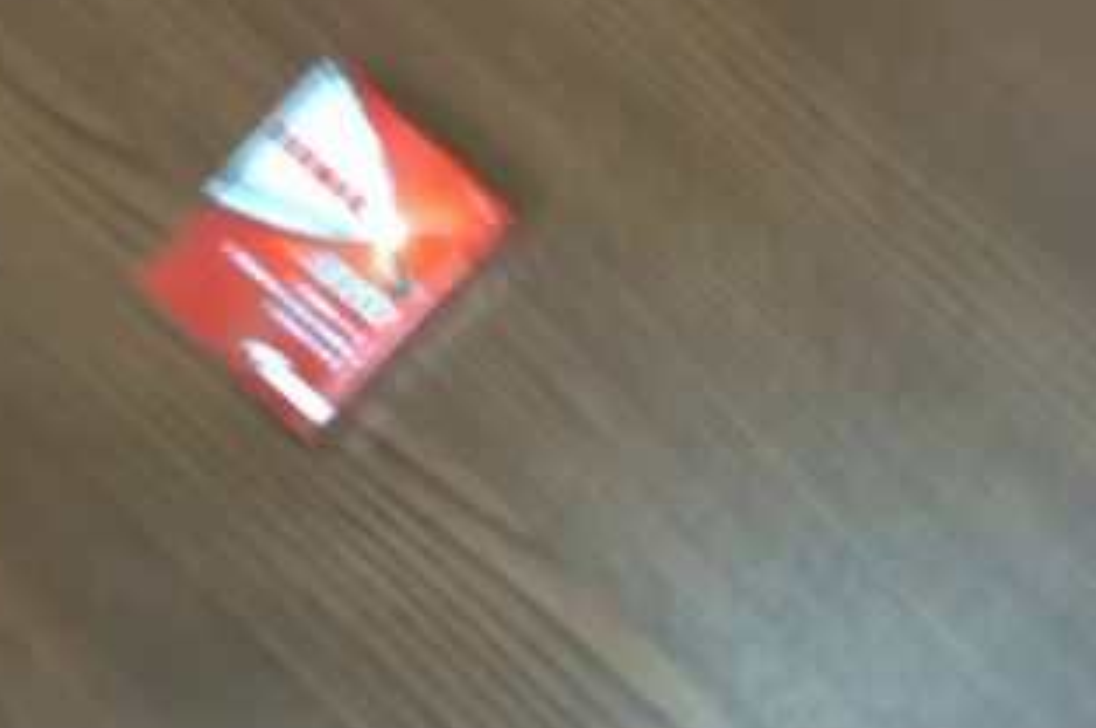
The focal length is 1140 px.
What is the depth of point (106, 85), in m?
0.36
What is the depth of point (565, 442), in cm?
34.2
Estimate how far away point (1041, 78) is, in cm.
33.8
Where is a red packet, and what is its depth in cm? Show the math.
Location: (348, 222)
Edge pixels: (224, 354), (421, 136)
Apparent size = sqrt((421 - 224)**2 + (354 - 136)**2) = 294 px
Actual size ~ 8.4 cm
Distance = focal length * actual size / apparent size = 1140 * 8.4 / 294 = 32.6 cm
